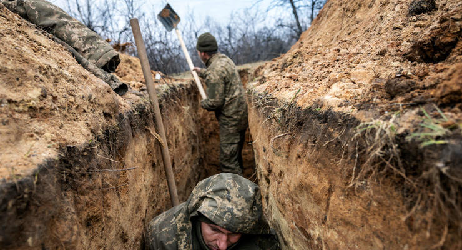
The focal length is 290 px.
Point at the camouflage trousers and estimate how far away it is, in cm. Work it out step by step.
Position in the image: (231, 152)
Opposite edges: (230, 172), (233, 132)
Apparent span = sqrt((233 - 230)**2 + (172 - 132)**2) = 40 px
Physical span ~ 42.6 cm
Distance = focal length * physical span / apparent span = 290 * 42.6 / 40 = 308.9 cm
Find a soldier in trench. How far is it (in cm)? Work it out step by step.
Position in the image: (224, 101)
Opposite edges: (209, 34), (240, 174)
Apparent span = sqrt((240 - 209)**2 + (174 - 34)**2) = 143 px
Physical span ~ 148.4 cm
Distance = focal length * physical span / apparent span = 290 * 148.4 / 143 = 301.0 cm
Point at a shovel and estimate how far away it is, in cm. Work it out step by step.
Position in the image: (171, 25)
Opposite edges: (163, 7), (206, 97)
Apparent span = sqrt((206 - 163)**2 + (97 - 7)**2) = 100 px
Physical span ~ 115.3 cm
Distance = focal length * physical span / apparent span = 290 * 115.3 / 100 = 334.4 cm
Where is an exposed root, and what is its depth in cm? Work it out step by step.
Position in the image: (114, 170)
Opposite edges: (92, 170), (137, 167)
Apparent span = sqrt((137 - 92)**2 + (170 - 167)**2) = 45 px
Physical span ~ 21.2 cm
Distance = focal length * physical span / apparent span = 290 * 21.2 / 45 = 136.6 cm
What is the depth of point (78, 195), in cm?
126.0
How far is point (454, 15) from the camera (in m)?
1.238
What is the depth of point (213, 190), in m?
1.519
